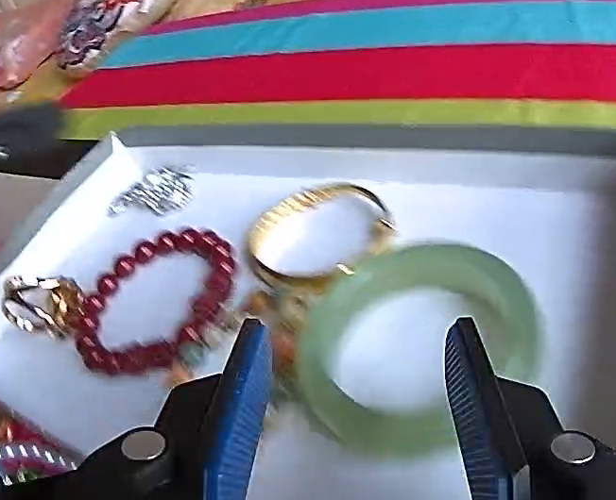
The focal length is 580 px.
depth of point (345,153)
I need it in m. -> Roughly 0.262 m from the viewpoint.
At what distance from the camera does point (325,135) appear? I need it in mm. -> I'd say 262 mm.
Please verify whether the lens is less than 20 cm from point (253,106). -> no
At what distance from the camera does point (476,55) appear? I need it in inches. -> It's about 12.8 in away.
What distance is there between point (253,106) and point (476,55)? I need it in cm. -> Somewhere around 14.4 cm.
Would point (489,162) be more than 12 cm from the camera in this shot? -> yes
